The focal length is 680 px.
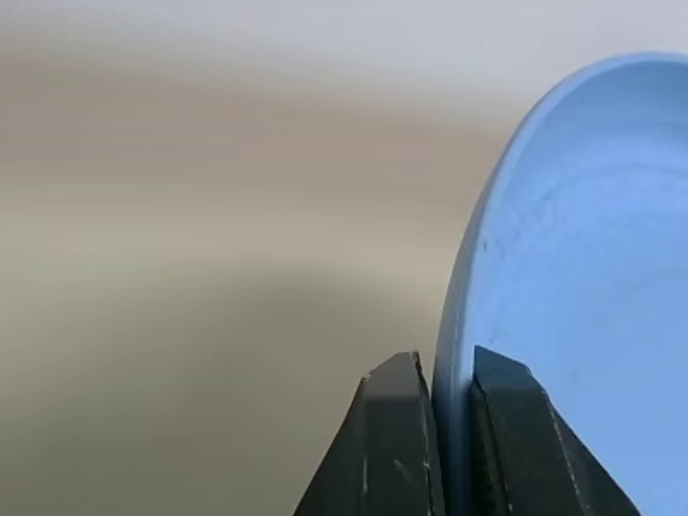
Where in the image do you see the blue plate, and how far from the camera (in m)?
[687,416], 0.133 m

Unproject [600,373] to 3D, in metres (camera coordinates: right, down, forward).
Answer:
(0.049, 0.022, 0.127)

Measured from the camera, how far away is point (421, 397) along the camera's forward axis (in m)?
0.078

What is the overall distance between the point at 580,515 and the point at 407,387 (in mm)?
25

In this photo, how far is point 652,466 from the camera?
12.3cm

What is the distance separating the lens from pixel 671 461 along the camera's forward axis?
12.6cm

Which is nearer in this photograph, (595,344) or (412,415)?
(412,415)

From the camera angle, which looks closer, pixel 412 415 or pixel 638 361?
pixel 412 415

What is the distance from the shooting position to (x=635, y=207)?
0.499 ft

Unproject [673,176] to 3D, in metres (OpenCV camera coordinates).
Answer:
(0.080, -0.020, 0.164)

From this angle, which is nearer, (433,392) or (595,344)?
(433,392)

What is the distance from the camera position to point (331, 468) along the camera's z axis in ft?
0.233

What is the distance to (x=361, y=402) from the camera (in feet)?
0.257

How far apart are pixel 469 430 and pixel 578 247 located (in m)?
0.072

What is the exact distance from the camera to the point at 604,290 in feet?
0.450

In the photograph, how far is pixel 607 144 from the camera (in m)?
0.151
